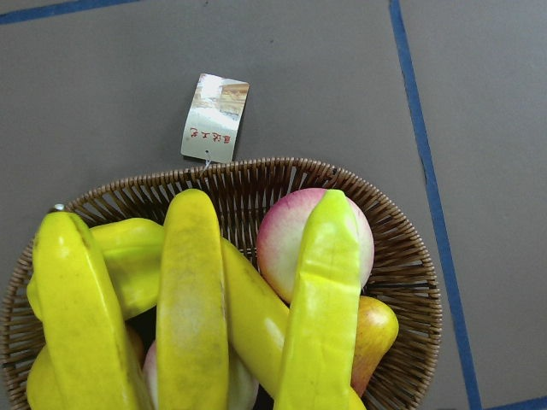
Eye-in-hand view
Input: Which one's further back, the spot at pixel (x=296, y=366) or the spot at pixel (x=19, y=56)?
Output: The spot at pixel (x=19, y=56).
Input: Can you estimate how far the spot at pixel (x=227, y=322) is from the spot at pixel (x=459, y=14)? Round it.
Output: 32 centimetres.
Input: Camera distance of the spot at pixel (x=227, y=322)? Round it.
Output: 24 centimetres.
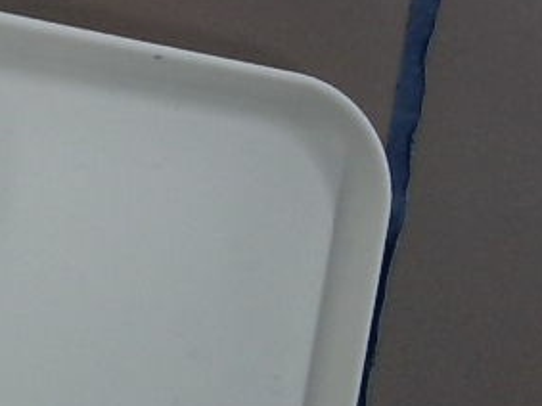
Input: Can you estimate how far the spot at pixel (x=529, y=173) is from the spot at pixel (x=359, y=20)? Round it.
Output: 8 centimetres.
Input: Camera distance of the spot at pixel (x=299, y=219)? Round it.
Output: 26 centimetres.
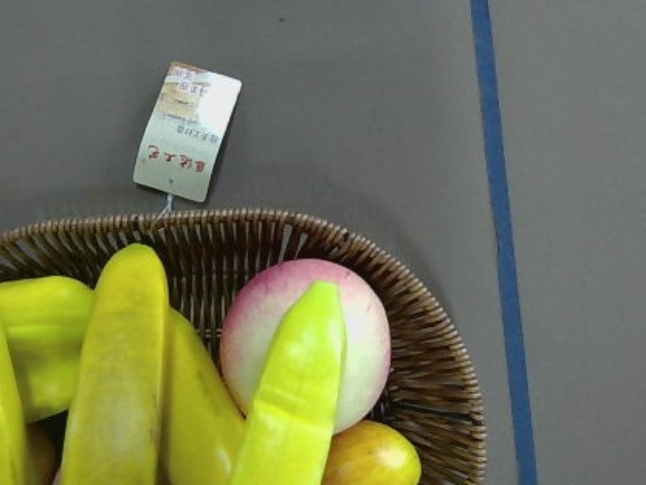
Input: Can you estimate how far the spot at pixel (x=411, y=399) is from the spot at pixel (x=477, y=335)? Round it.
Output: 5 centimetres.
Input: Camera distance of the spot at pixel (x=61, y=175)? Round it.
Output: 40 centimetres.
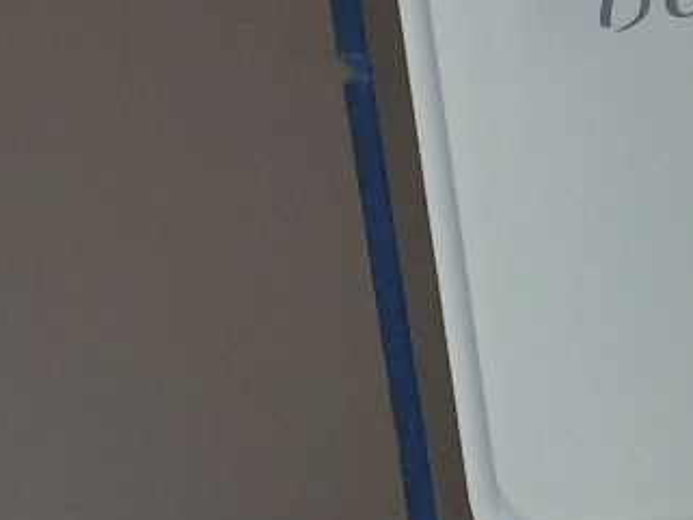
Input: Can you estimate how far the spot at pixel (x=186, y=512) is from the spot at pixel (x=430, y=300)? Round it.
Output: 11 centimetres.
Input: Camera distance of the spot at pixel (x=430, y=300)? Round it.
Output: 35 centimetres.
